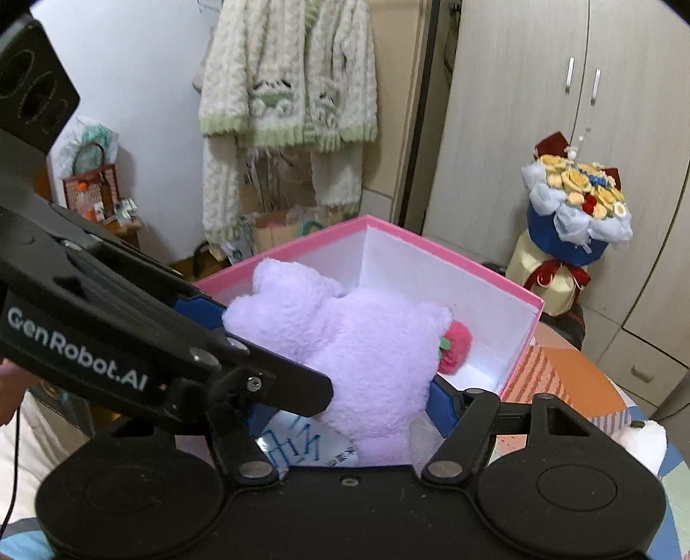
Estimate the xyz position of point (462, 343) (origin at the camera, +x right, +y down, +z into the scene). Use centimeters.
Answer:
(10.5, 3.7, 28.3)

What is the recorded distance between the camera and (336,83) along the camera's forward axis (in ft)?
2.684

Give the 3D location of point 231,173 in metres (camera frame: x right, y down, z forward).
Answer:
(-0.333, -0.371, 0.822)

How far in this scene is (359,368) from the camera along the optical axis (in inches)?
4.69

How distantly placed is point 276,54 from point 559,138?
0.721m

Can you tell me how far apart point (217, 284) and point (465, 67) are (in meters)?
0.855

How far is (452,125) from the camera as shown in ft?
2.498

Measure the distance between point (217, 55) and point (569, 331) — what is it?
1093 millimetres

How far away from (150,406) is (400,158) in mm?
1111

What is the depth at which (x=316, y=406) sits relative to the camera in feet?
0.376

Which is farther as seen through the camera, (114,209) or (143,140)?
(143,140)

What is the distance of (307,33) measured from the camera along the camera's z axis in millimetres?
663

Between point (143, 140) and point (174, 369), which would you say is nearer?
point (174, 369)

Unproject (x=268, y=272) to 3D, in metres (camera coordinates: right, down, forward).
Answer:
(-0.036, -0.014, 0.140)

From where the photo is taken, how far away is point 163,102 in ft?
3.153

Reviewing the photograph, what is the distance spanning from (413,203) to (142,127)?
1.146m

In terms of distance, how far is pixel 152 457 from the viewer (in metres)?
0.054

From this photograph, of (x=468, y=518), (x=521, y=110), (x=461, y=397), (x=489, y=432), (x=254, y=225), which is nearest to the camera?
(x=468, y=518)

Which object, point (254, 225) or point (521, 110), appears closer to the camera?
point (521, 110)

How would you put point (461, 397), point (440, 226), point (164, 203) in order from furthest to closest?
point (164, 203), point (440, 226), point (461, 397)

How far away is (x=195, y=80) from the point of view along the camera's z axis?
0.988m

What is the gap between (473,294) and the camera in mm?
286

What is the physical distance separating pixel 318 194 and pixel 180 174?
0.667 metres
